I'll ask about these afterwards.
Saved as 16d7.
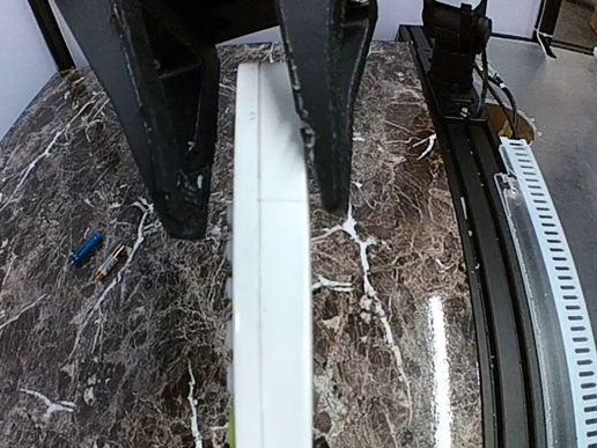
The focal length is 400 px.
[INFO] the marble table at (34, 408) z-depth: 11.0 in.
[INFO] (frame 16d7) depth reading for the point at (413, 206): 15.7 in.
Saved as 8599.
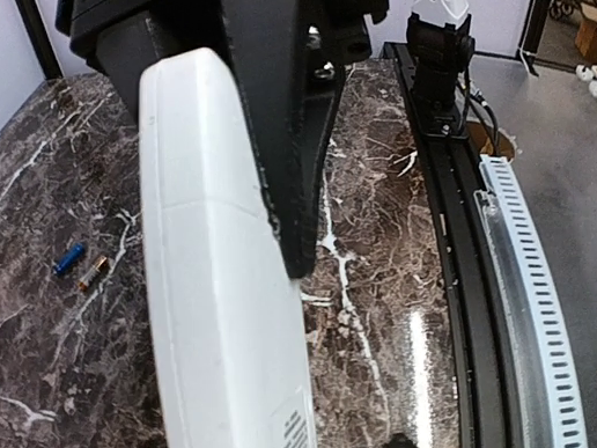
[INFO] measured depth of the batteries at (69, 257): 14.9 in.
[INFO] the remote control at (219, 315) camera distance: 2.5 in.
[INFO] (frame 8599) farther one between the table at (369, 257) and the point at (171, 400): The table at (369, 257).
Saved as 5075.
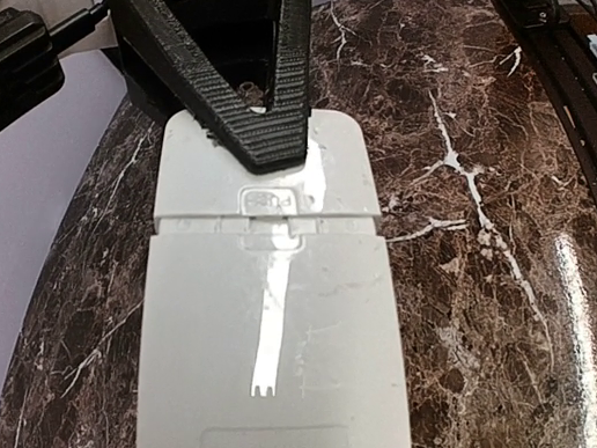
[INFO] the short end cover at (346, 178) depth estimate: 3.7 in.
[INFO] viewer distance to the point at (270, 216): 3.4 in.
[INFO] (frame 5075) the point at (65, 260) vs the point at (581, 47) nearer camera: The point at (581, 47).
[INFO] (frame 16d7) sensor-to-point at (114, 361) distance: 12.2 in.
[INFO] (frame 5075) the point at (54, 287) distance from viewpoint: 19.4 in.
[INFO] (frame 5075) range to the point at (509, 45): 14.9 in.
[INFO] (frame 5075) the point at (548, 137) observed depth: 11.8 in.
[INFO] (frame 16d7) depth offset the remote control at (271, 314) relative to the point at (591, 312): -9.2 in.
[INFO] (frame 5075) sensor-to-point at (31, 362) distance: 16.7 in.
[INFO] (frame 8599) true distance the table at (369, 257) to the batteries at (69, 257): 12.4 in.
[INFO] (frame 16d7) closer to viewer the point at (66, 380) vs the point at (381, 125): The point at (66, 380).
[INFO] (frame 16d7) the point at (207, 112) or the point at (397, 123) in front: The point at (207, 112).
